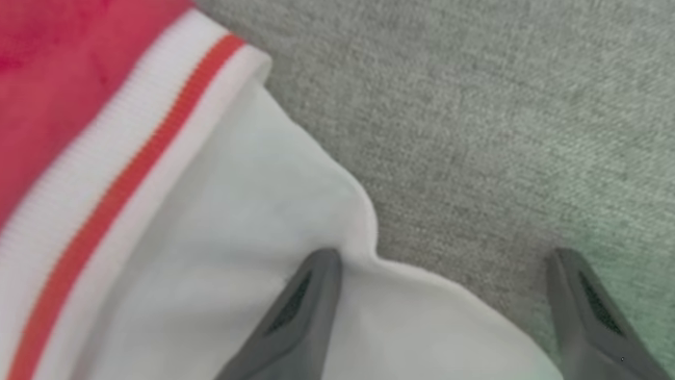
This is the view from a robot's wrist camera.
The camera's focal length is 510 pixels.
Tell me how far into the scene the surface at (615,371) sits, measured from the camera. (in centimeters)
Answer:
Roughly 6.8 centimeters.
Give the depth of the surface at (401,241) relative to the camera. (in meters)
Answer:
It's about 0.095 meters away.
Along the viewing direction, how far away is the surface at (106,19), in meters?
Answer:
It's 0.098 meters away.
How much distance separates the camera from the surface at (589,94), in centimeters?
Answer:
The camera is 9.4 centimeters from the surface at (589,94).
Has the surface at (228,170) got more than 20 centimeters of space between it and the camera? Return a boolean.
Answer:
False
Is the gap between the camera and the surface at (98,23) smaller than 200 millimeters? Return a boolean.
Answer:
True
